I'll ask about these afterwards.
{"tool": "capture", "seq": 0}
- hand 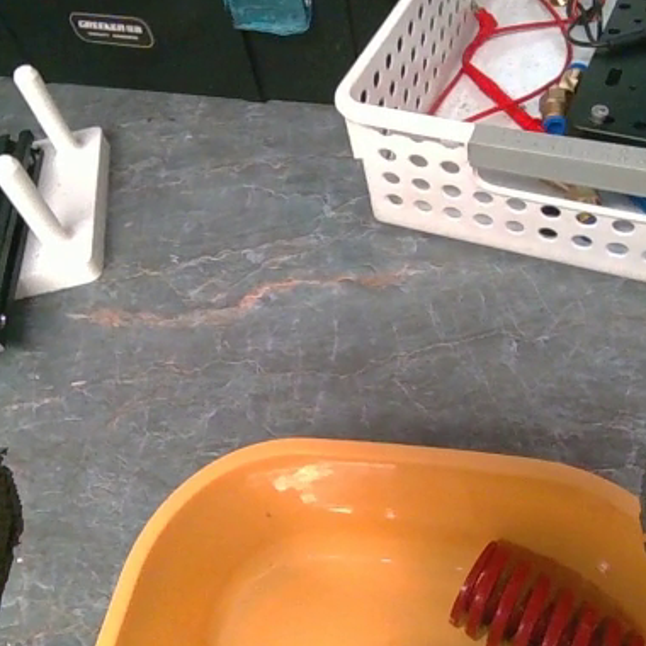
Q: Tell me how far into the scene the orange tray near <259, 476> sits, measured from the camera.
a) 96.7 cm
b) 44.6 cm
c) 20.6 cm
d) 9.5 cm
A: c)
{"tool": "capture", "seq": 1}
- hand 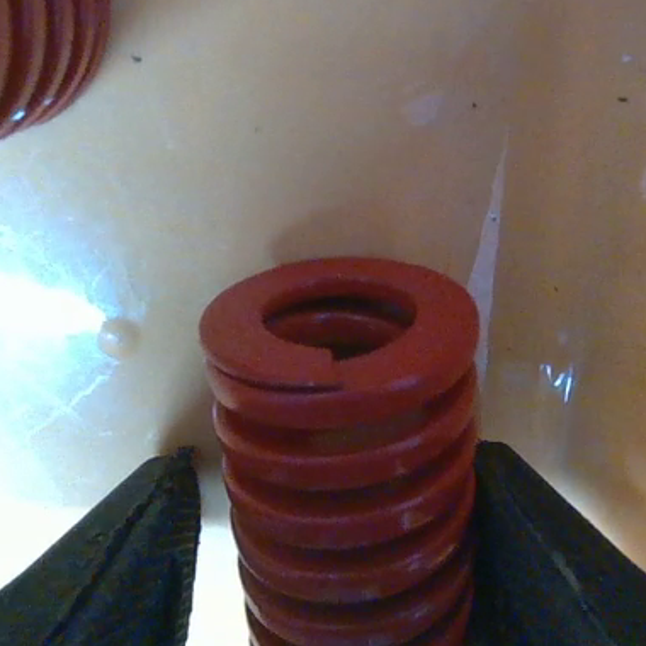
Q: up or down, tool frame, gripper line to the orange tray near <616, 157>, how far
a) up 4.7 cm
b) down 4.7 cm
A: a)
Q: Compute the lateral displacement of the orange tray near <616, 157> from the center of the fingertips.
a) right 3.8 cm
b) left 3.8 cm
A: a)
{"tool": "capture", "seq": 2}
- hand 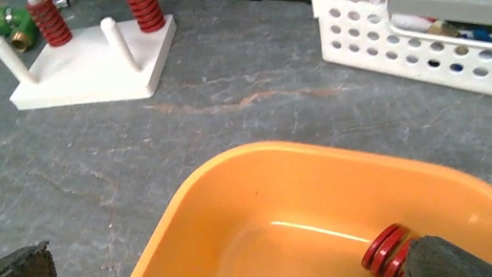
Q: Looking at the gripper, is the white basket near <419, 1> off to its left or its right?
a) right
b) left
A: a)
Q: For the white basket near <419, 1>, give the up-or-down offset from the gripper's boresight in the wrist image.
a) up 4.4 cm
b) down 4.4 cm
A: a)
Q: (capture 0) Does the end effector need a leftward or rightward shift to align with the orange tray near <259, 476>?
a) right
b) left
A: b)
